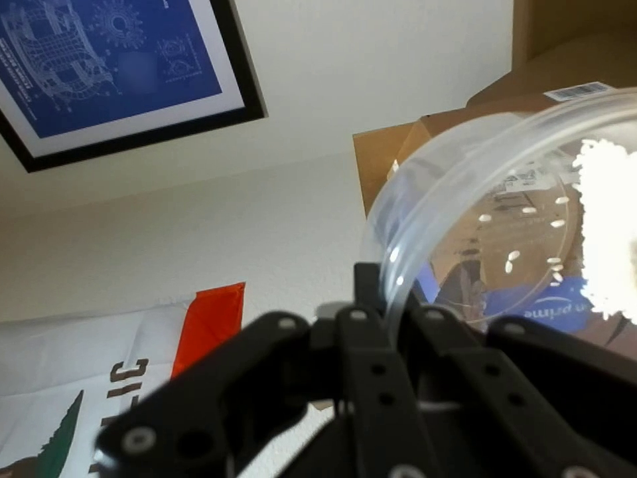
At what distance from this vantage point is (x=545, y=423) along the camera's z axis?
84mm

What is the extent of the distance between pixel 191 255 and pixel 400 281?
111.1cm

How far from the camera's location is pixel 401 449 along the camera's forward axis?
7.5cm

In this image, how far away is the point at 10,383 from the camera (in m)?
0.990

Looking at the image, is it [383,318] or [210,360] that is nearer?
[210,360]

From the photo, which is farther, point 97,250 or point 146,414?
point 97,250

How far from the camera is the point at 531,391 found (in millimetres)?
94

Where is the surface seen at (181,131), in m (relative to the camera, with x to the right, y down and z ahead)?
(-0.394, -0.310, 1.374)

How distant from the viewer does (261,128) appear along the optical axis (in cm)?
139.0

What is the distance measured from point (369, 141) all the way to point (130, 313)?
677 mm

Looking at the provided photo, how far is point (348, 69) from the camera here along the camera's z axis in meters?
1.313

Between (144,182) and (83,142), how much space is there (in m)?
0.206

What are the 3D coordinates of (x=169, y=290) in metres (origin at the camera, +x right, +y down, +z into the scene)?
(-0.348, 0.120, 1.112)

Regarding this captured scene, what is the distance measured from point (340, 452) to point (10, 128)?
1573mm

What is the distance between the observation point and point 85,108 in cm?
131.6

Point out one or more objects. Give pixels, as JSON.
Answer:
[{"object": "bowl", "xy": [451, 192]}]

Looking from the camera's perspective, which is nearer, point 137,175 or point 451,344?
point 451,344

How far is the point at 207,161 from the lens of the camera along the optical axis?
4.703 ft
